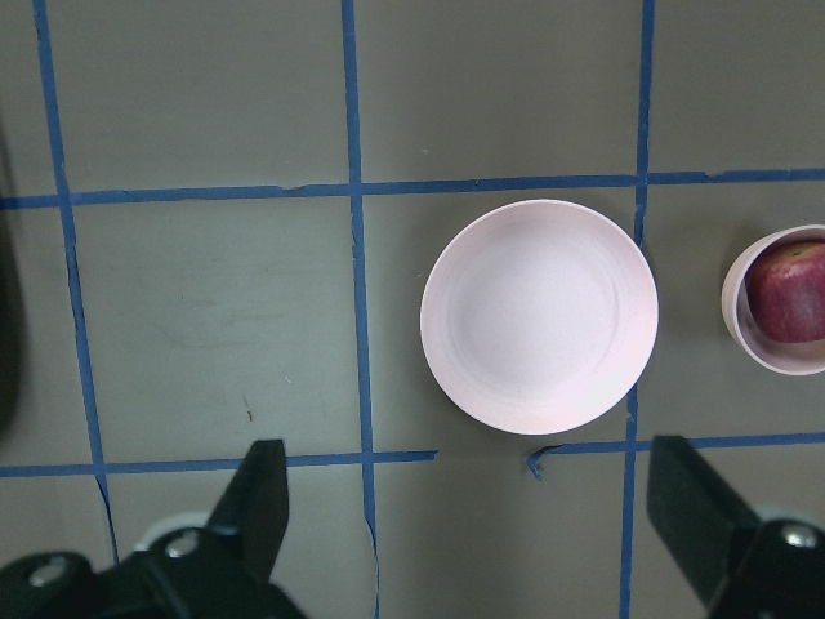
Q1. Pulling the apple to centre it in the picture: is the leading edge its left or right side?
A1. left

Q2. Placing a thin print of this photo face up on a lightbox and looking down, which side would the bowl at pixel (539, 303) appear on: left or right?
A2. right

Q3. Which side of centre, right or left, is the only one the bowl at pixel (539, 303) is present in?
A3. right

